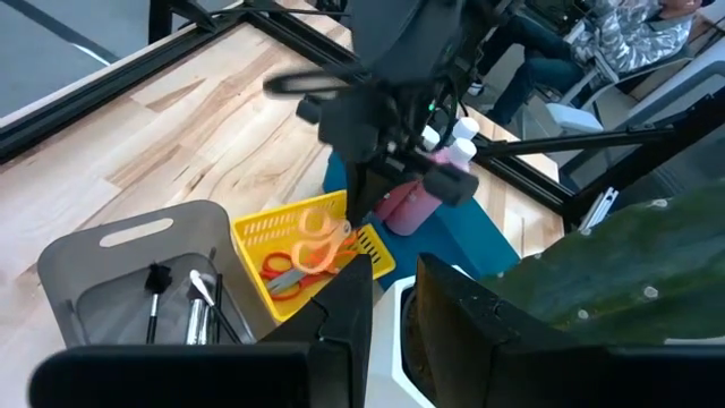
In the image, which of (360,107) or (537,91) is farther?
(537,91)

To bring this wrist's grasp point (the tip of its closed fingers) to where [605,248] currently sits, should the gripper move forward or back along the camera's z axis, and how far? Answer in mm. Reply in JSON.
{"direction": "forward", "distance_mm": 70}

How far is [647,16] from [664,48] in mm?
189

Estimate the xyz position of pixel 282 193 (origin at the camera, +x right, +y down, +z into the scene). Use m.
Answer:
(-0.107, -0.019, 0.479)

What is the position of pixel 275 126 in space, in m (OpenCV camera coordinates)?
(-0.132, -0.121, 0.546)

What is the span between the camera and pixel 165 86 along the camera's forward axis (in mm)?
499

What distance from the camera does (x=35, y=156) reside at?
37.1 centimetres

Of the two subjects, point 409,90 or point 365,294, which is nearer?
point 365,294

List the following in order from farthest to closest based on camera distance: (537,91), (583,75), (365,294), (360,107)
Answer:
(537,91)
(583,75)
(360,107)
(365,294)

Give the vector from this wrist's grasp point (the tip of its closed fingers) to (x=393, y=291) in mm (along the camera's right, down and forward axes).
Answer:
(13, 49, 189)

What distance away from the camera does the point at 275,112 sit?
22.20 inches

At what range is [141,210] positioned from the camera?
386 millimetres

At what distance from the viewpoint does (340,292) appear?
0.077 m

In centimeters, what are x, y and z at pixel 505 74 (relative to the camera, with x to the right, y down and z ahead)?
(112.6, -106.4, 291.2)

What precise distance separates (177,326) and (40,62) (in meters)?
1.745

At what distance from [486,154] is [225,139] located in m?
0.469

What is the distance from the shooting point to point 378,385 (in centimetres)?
28.1

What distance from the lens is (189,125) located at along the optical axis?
479 mm

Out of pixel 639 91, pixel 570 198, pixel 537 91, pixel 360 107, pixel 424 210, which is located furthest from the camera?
pixel 639 91

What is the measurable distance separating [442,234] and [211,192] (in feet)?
1.092

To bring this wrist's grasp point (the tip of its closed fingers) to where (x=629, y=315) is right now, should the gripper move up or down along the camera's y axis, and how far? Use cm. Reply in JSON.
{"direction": "down", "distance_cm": 3.3}

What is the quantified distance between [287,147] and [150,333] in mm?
299

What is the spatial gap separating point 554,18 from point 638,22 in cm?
37.8

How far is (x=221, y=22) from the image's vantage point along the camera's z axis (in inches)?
24.04

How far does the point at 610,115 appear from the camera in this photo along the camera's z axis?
3.555m

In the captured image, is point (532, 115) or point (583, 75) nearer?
point (583, 75)

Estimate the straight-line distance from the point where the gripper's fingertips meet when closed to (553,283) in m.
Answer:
0.133
